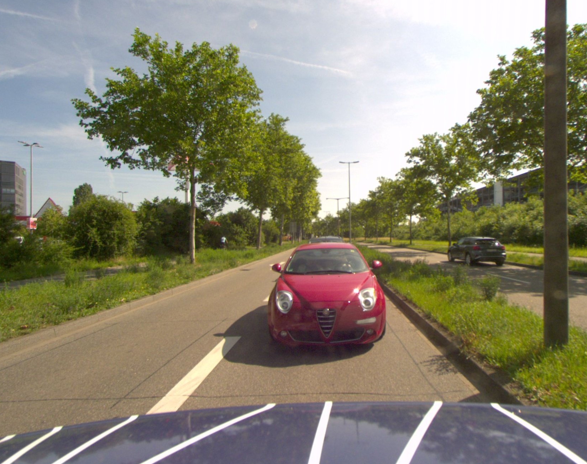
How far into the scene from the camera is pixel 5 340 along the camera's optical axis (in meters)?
5.47

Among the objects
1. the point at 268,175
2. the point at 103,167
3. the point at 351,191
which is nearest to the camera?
the point at 103,167

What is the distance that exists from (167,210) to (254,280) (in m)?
18.9

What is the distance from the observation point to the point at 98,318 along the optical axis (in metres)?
7.02

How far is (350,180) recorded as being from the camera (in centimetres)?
3741

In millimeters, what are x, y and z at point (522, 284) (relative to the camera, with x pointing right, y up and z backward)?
(7867, -1782, -10224)

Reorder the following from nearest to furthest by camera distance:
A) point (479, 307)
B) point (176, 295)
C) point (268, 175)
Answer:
point (479, 307) → point (176, 295) → point (268, 175)

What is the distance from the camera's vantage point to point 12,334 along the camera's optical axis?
5805mm

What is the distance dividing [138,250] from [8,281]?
10.7 metres

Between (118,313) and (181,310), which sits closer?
(118,313)

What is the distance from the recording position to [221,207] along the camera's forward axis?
1204 inches

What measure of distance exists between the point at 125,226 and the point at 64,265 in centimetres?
353

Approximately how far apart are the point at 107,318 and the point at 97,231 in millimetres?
15189

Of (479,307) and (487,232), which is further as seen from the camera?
(487,232)

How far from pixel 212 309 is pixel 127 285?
4.13 meters

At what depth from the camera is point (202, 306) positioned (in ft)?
28.3

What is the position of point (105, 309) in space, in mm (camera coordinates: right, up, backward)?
(-3901, -1657, -7331)

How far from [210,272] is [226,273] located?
2.74 feet

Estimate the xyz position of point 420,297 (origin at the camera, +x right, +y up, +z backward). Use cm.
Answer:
(282, -143, -680)

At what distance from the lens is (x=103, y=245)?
65.9ft

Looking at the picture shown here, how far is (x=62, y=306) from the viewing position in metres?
6.63

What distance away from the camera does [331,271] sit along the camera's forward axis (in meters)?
7.11

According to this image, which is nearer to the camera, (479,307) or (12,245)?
(479,307)
